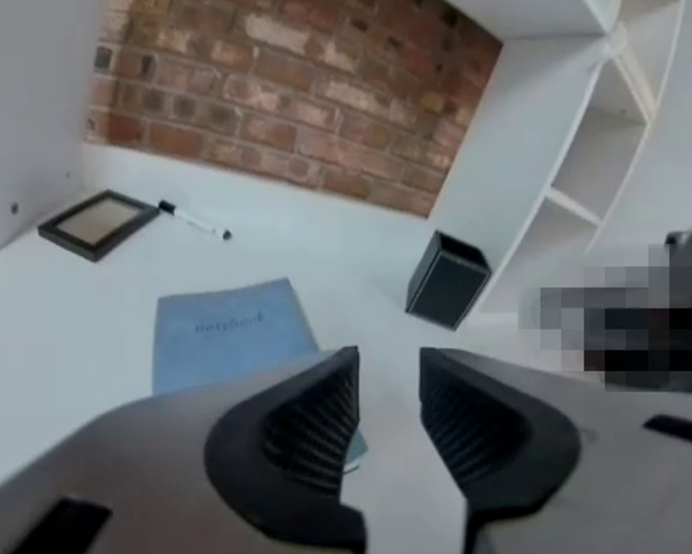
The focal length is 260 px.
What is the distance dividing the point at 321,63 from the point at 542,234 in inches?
25.03

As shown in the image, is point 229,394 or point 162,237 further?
point 162,237

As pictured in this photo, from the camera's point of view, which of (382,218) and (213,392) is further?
(382,218)

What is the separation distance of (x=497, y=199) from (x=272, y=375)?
0.427m

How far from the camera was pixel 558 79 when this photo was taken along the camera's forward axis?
24.5cm

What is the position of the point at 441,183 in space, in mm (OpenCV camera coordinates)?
(237, -229, 596)

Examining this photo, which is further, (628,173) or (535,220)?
(535,220)

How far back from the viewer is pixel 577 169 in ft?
1.424

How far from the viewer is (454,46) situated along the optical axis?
0.386 m

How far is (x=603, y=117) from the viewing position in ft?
1.143

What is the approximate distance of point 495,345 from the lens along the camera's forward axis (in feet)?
1.321

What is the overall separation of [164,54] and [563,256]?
0.918m

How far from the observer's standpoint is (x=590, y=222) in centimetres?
39.0

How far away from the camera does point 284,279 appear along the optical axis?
38.2cm

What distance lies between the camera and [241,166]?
0.483 m

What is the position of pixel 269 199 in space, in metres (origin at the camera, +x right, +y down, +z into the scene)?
(-0.140, -0.134, 0.456)

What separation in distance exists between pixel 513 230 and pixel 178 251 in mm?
493
